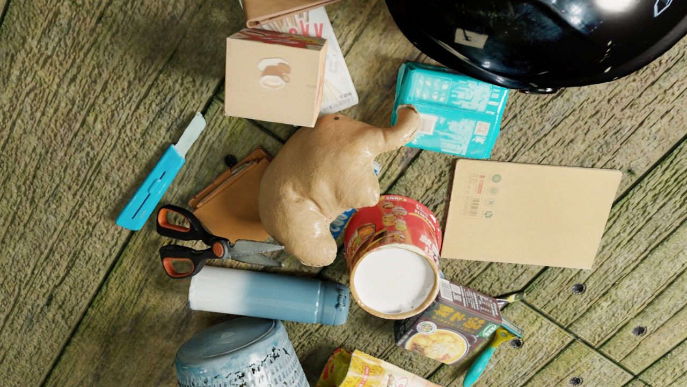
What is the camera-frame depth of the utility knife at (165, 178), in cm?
64.5
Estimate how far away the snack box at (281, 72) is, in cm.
51.8
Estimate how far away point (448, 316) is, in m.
0.66
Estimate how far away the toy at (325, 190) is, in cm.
56.6
